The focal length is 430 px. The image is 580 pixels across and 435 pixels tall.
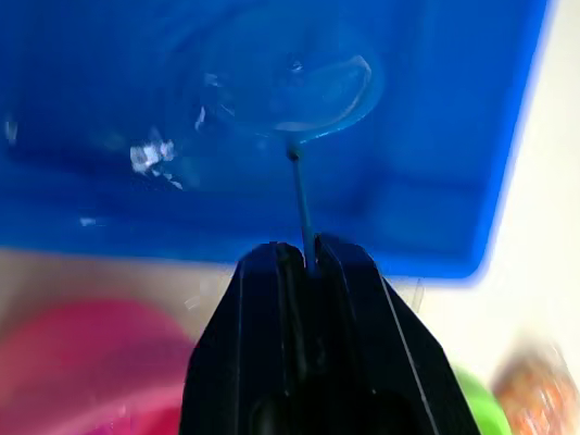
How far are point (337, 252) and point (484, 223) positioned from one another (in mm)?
130

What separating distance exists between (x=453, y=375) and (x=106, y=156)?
5.59 inches

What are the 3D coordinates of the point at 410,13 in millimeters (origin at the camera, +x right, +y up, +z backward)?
(57, 96, -200)

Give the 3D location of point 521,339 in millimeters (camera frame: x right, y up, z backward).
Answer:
(187, -98, -351)

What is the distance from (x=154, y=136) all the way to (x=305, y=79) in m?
0.068

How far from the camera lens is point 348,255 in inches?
2.99

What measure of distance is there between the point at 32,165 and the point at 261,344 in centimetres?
12.2

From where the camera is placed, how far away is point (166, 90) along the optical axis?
167 millimetres

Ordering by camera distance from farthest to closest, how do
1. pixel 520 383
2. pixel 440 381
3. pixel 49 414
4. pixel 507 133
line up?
1. pixel 520 383
2. pixel 507 133
3. pixel 49 414
4. pixel 440 381

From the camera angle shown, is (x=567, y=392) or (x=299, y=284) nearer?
(x=299, y=284)

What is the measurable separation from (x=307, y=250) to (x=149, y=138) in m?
0.103

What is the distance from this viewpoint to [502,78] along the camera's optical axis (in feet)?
0.602

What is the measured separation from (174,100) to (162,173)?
0.030 metres

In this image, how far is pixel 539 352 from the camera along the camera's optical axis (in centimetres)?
36.9

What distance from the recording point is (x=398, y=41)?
0.657 ft

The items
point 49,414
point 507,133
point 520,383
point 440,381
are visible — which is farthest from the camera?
point 520,383

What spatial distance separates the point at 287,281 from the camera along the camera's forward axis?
0.074 m

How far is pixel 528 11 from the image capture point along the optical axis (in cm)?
17.9

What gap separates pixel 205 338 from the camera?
0.208 ft

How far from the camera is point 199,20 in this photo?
0.544ft

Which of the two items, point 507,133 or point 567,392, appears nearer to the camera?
point 507,133

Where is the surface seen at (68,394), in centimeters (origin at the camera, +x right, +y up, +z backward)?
(-5.5, -4.4, -10.4)

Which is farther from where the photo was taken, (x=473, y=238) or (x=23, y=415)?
(x=473, y=238)
